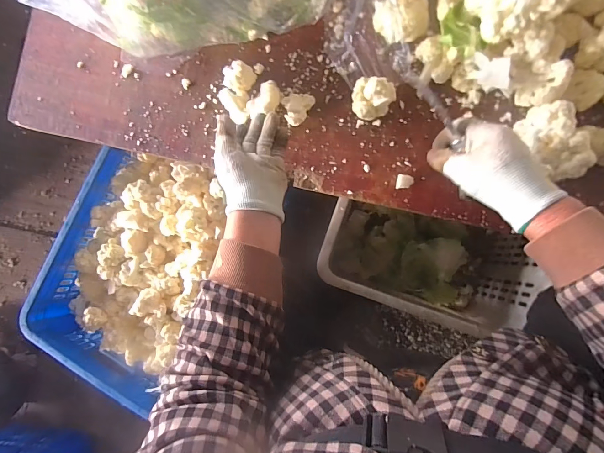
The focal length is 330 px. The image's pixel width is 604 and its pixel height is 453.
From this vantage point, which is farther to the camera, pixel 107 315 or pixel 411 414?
pixel 107 315

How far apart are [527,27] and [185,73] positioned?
0.448m

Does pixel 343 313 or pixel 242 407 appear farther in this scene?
pixel 343 313

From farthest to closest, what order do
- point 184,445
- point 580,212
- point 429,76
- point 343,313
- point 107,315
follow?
point 343,313
point 107,315
point 429,76
point 580,212
point 184,445

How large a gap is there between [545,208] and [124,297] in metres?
0.672

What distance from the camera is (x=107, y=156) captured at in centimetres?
60.9

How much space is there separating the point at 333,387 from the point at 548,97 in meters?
0.418

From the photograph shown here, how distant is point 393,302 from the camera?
547 millimetres

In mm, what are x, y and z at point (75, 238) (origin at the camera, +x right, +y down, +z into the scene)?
(-441, 24, 617)

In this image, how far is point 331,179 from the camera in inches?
19.52

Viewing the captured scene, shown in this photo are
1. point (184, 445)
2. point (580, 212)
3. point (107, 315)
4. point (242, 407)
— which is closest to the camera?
point (184, 445)

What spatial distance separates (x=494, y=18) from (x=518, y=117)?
0.142 meters

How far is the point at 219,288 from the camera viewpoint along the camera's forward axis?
1.087ft

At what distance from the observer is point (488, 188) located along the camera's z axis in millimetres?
345

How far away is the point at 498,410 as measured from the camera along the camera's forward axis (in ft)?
0.804

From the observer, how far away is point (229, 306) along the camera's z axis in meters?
0.327

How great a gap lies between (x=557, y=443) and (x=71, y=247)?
0.744 meters

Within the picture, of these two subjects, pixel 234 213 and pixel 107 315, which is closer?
pixel 234 213

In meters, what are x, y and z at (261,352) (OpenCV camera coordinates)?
(-0.043, 0.130, 0.332)

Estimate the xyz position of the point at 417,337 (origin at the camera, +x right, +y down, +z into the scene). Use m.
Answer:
(0.274, 0.268, 0.811)

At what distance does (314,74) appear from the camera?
506 millimetres

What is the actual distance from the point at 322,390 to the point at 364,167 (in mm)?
313

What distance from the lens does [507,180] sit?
0.330 metres
